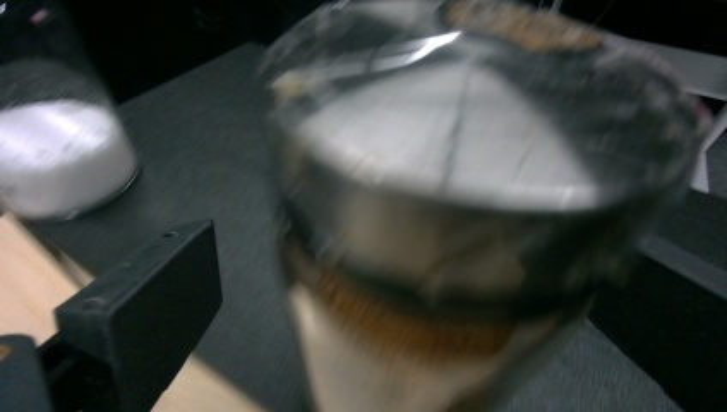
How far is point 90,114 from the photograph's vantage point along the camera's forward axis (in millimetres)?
182

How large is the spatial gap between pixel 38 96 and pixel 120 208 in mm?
67

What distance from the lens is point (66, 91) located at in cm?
17.1

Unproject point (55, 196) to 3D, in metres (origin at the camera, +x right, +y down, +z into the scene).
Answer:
(-0.149, -0.005, 0.179)

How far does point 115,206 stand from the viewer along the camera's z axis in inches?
8.24

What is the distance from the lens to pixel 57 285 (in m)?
0.387

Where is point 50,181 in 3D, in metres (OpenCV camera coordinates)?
(-0.148, -0.012, 0.175)

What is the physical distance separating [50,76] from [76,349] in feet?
0.532

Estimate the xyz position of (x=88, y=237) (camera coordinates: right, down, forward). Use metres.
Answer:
(-0.143, 0.016, 0.193)

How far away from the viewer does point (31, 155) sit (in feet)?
0.556

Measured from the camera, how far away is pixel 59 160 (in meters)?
0.175

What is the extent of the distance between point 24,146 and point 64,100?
27 millimetres

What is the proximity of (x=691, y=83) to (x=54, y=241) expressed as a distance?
196.9 cm

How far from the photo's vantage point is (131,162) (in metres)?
0.209

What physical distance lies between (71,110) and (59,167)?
27 mm

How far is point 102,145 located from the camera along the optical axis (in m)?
0.187

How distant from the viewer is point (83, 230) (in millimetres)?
196
